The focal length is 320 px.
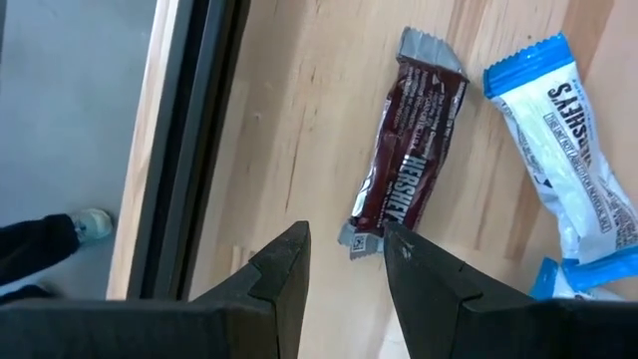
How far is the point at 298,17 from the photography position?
0.136 m

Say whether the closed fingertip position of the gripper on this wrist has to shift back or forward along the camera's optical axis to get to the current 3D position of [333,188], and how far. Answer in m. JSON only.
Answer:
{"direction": "forward", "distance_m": 0.032}

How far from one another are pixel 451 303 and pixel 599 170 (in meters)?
0.095

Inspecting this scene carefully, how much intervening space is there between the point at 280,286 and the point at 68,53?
1447mm

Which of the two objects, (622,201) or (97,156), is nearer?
(622,201)

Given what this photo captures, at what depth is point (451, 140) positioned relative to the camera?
13.2 cm

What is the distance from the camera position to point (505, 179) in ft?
0.425

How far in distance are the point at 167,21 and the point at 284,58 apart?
5.7 centimetres

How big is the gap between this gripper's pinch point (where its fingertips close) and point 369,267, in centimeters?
3.9

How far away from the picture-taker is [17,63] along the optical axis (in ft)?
3.790

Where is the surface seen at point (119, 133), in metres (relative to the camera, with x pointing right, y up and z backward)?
(-0.698, 0.170, -1.106)

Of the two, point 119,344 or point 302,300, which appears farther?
point 302,300

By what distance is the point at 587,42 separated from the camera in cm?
12.0

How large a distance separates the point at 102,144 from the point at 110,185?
14.9 centimetres

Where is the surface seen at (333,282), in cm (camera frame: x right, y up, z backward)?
(0.6, -4.5, -14.5)

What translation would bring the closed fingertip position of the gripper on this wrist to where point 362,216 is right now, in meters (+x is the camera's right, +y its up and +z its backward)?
(0.006, 0.005, -0.019)

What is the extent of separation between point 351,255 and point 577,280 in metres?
0.083

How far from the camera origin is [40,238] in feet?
3.506

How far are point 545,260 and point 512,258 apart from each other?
12 mm

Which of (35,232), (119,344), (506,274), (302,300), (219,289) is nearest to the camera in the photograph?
(119,344)

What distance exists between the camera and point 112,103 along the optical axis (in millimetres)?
1102

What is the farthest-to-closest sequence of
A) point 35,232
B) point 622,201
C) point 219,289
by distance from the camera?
point 35,232 > point 622,201 > point 219,289

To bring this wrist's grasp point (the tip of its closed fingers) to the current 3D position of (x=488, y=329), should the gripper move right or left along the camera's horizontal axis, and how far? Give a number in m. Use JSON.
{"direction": "right", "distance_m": 0.017}

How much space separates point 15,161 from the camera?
119.1cm

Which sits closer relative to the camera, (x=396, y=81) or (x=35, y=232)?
(x=396, y=81)

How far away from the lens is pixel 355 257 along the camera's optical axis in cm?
12.9

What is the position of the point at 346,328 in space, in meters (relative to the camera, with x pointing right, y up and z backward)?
(0.011, -0.067, -0.147)
